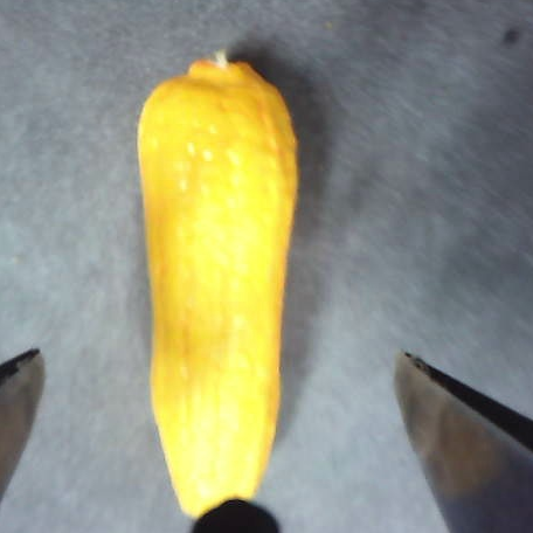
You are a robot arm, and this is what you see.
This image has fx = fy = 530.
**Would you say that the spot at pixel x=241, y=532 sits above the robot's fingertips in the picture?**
no

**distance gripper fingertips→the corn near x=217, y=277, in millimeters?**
23

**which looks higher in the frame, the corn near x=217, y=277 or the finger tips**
the corn near x=217, y=277

